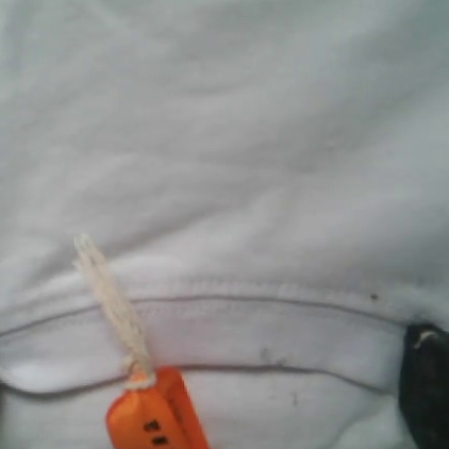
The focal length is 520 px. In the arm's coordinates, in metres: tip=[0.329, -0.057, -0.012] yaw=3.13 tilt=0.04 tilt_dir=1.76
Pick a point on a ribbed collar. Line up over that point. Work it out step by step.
Ribbed collar: pixel (222, 328)
Where the gripper would land: (195, 368)
Gap right in the image ≈ 0.006 m
Gap up in the image ≈ 0.009 m
Image right, in the arm's axes = (cos(yaw), sin(yaw)) = (cos(3.13), sin(3.13)) = (-1.000, 0.012)
Image up, in the arm's axes = (-sin(yaw), cos(yaw)) = (-0.012, -1.000)
Move = gap right × image right + gap up × image up = 0.006 × (-1.000, 0.012) + 0.009 × (-0.012, -1.000) = (-0.006, -0.009) m
Target = tip + move = (0.329, -0.057) + (-0.006, -0.009) = (0.323, -0.066) m
Distance to move = √((-0.006)² + (-0.009)²) = 0.011 m
Already lined up (within 0.02 m)? 0.011 < 0.02, so yes
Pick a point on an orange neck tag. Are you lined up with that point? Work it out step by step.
Orange neck tag: pixel (164, 428)
Where the gripper would land: (195, 368)
Gap right in the image ≈ -0.007 m
Gap up in the image ≈ 0.002 m
Image right, in the arm's axes = (cos(yaw), sin(yaw)) = (cos(3.13), sin(3.13)) = (-1.000, 0.012)
Image up, in the arm's axes = (-sin(yaw), cos(yaw)) = (-0.012, -1.000)
Move = gap right × image right + gap up × image up = -0.007 × (-1.000, 0.012) + 0.002 × (-0.012, -1.000) = (0.007, -0.002) m
Target = tip + move = (0.329, -0.057) + (0.007, -0.002) = (0.336, -0.059) m
Distance to move = √(0.007² + (-0.002)²) = 0.007 m
Lined up (within 0.02 m)? 0.007 < 0.02, so yes
